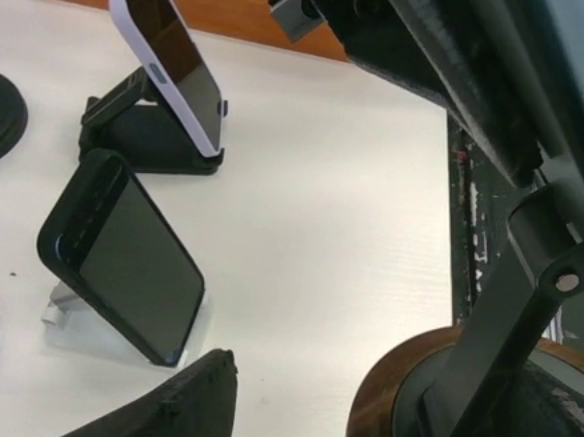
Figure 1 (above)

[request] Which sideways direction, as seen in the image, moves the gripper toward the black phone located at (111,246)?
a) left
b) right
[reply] a
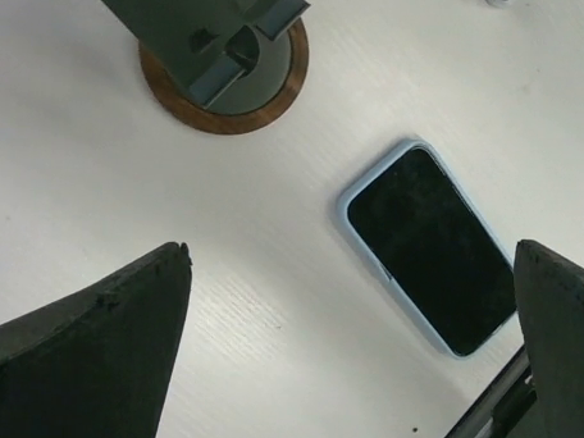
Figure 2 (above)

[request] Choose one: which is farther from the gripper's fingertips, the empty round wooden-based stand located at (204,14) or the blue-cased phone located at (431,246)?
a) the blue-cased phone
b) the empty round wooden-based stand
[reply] a
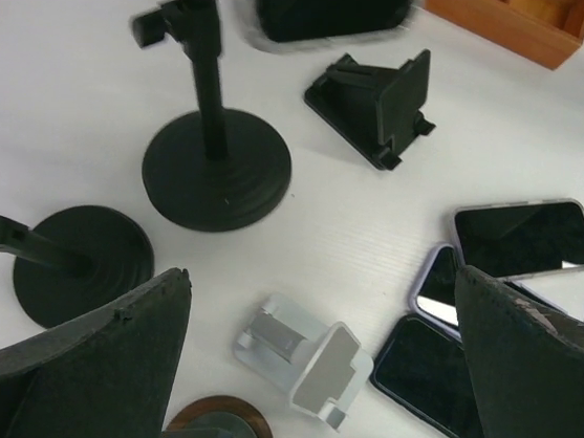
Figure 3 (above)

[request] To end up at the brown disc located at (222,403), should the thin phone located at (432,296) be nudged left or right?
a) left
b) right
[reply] a
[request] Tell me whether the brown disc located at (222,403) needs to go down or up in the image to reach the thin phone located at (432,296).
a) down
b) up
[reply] b
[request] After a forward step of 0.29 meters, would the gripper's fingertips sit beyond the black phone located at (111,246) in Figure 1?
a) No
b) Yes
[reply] b
